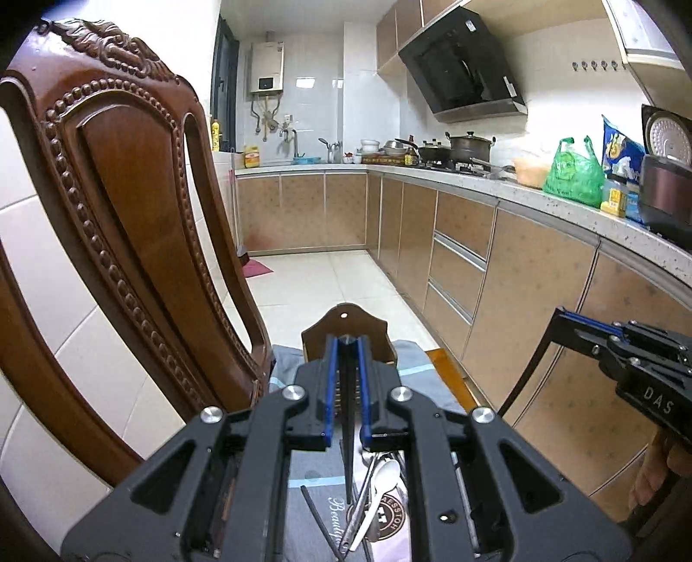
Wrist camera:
Check whether the distance from the camera to the surface at <309, 192> is below 1.3 m.
No

Give me the depth of the surface at <328, 140>. Use m.
2.39

Out of the surface at <429, 80> and the surface at <256, 180>, which is closer in?
surface at <429, 80>

How far away does the surface at <169, 371> sit from the point where this was shot? Use m.
0.18

At what distance from the camera does the surface at <295, 334> appear? Use m.
1.37

